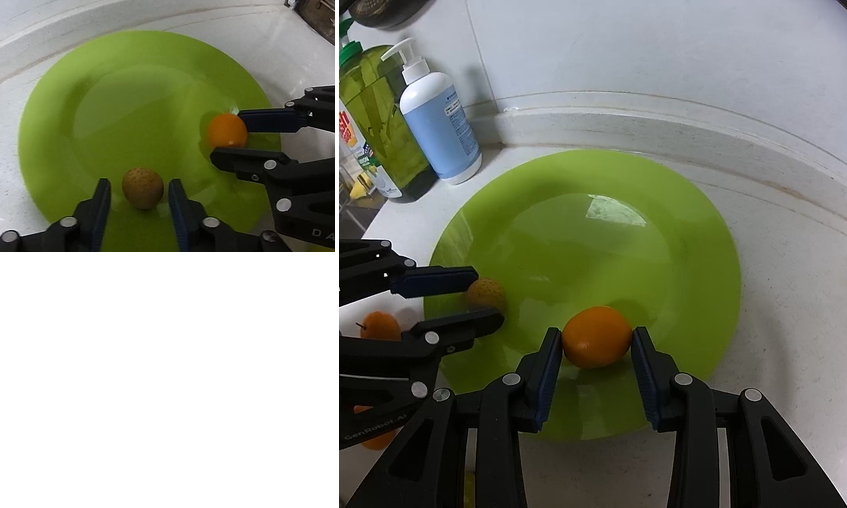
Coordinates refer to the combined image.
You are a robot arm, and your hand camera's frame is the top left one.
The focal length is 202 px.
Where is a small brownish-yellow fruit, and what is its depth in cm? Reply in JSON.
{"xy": [143, 188], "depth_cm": 11.4}
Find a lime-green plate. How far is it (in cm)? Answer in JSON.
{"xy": [142, 94], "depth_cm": 18.1}
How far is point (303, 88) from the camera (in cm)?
20.7
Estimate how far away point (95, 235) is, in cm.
7.2
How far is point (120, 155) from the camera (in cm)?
15.1
